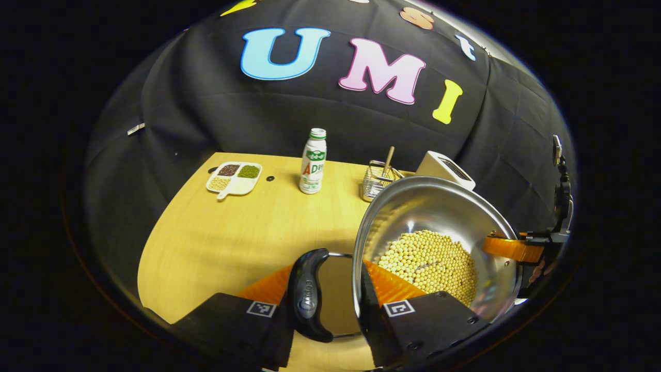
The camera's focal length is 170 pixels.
> What distance is point <306, 177> from the camera at?
44.4 centimetres
> What distance is the pot at <439, 243> from the camera at?
19.3 centimetres
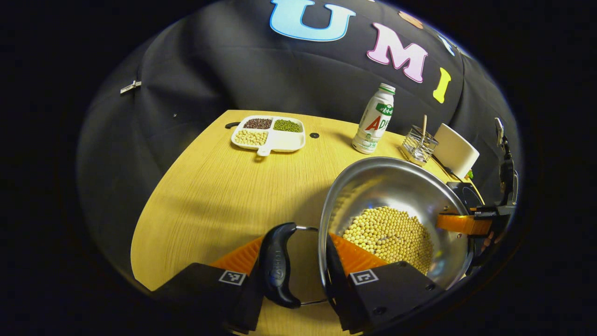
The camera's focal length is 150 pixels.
> What distance is the steel pot at <392, 184> from the camera at?
21.2 centimetres
> What distance is point <236, 76> from the camera at?
37.3 centimetres
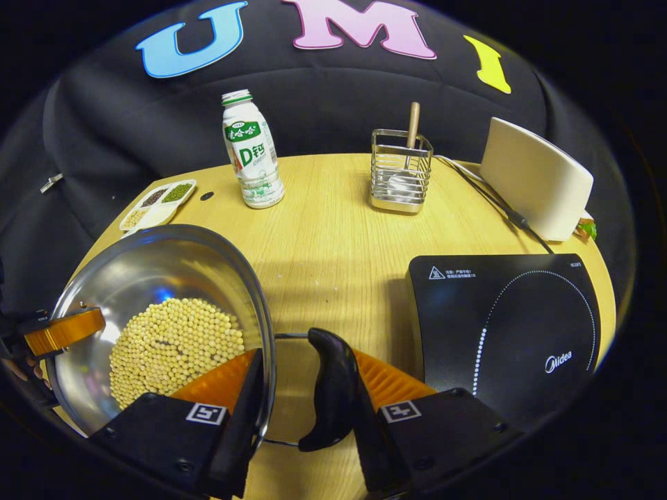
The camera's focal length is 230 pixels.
> What distance is point <237, 382> from the camera at?
8.3 centimetres
> What distance is point <343, 107> from the camera at?
44.7 centimetres
